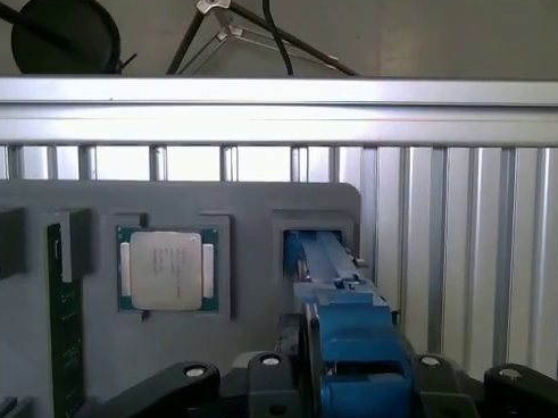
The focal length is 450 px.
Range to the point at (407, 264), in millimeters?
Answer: 261 mm
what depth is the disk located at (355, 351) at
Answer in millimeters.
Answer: 111 mm
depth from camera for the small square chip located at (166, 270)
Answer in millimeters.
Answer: 242 mm
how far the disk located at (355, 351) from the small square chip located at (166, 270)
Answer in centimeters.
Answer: 15.2 cm
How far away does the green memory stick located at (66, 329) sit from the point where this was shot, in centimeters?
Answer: 24.5 cm
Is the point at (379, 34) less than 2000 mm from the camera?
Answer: Yes
